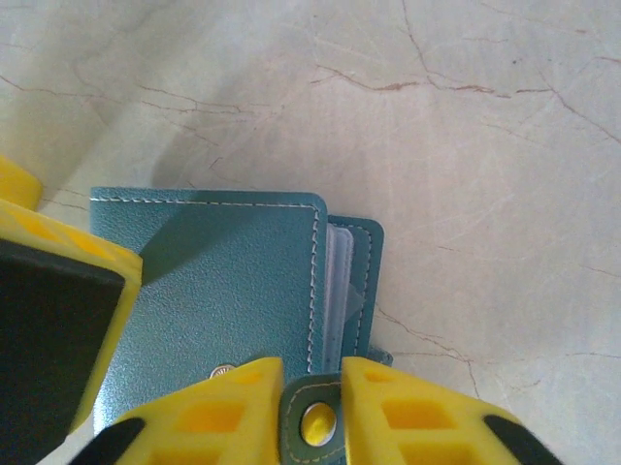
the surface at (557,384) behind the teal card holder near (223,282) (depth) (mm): 23
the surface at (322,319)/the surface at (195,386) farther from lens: surface at (322,319)
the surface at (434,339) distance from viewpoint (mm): 122
